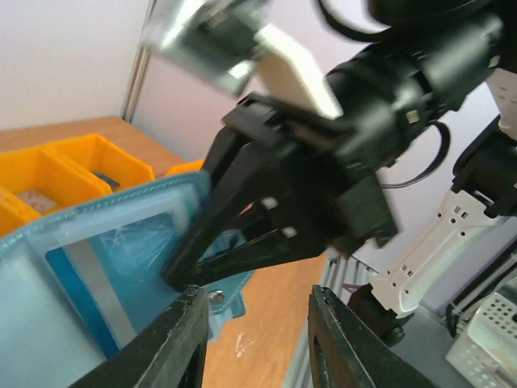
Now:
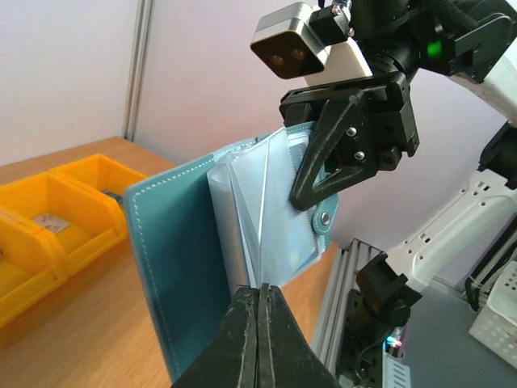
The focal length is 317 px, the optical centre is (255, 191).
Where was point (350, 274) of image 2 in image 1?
[336, 287]
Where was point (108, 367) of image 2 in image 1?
hidden
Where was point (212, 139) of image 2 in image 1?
[213, 132]
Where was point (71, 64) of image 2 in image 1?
[77, 34]
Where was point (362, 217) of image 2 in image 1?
hidden
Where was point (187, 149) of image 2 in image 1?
[186, 138]
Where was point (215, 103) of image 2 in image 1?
[221, 95]
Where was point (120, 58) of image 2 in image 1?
[129, 36]
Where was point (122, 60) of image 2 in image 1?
[130, 37]
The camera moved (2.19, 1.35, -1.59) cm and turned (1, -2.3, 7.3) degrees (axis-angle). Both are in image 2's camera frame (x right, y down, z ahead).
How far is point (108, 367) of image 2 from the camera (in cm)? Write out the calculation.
Match in image 1: hidden, so can't triangulate
Depth ≈ 38.4 cm
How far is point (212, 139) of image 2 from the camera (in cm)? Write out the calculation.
Match in image 1: (213, 132)
Lens distortion: small
Without the rotation = (213, 132) rotated by (-1, 2.3, -7.3) degrees = (219, 143)
Parallax in x = 219 − 212 = 7 px, too small to triangulate
Depth ≈ 87.1 cm
